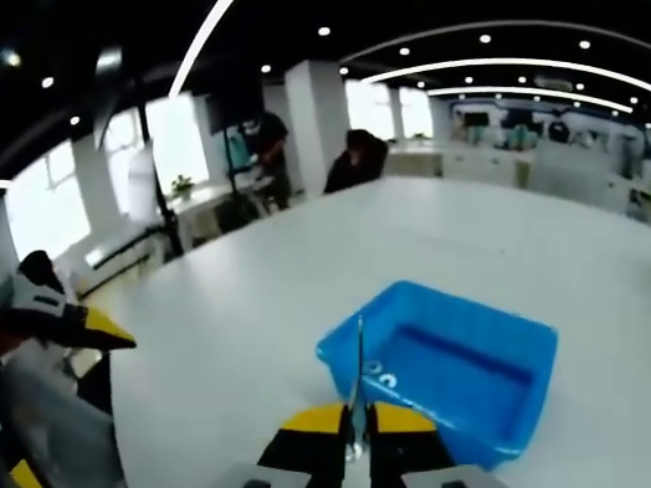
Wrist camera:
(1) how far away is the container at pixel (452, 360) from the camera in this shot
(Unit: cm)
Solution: From the viewpoint of this photo, the container at pixel (452, 360) is 21 cm away.
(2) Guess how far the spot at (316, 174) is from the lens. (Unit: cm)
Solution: The spot at (316, 174) has a depth from the camera of 434 cm.
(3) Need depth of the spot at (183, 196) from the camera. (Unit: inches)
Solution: The spot at (183, 196) is at a depth of 112 in.
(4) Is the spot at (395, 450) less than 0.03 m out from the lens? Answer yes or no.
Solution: no
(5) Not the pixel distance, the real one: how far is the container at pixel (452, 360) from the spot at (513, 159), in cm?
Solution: The distance from the container at pixel (452, 360) to the spot at (513, 159) is 249 cm.
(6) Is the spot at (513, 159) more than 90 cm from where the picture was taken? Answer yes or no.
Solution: yes
